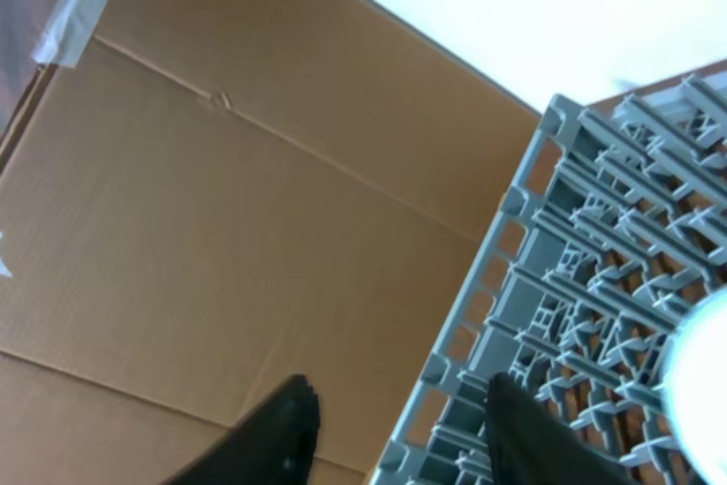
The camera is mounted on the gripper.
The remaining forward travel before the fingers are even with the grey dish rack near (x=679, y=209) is 10 inches.
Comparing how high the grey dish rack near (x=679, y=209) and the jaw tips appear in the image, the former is higher.
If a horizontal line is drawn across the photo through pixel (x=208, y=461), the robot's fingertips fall above it.
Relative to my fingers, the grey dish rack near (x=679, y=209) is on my right.
